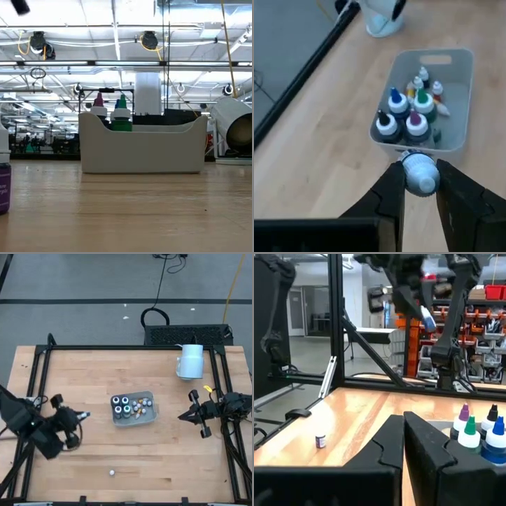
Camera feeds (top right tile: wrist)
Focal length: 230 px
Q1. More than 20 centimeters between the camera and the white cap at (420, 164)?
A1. no

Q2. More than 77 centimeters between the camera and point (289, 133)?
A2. no

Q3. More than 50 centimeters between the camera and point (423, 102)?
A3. no

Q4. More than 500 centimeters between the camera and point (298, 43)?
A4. no

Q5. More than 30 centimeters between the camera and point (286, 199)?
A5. yes

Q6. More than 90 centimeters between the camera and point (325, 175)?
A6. no

